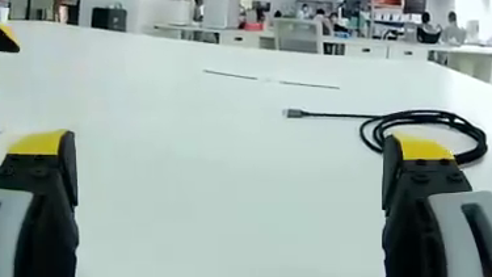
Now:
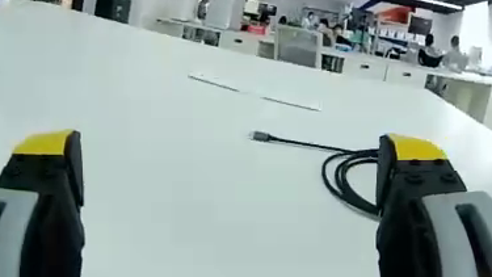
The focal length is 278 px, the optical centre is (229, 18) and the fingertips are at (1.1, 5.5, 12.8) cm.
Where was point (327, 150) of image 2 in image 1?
[359, 118]
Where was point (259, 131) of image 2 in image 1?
[291, 109]
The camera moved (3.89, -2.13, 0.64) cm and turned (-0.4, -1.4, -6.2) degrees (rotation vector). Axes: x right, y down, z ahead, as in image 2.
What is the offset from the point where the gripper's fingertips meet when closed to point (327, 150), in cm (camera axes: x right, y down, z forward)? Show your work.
In image 1: (359, 118)
Lens distortion: too large to triangulate
Estimated depth ≈ 32.3 cm
Right of the camera ≈ 13.0 cm
Down from the camera ≈ 17.6 cm
Offset = (right, down, depth) − fingertips = (13.0, 17.6, 32.3) − (1.1, 5.5, 12.8) = (11.9, 12.1, 19.5) cm
Between the fingers? no
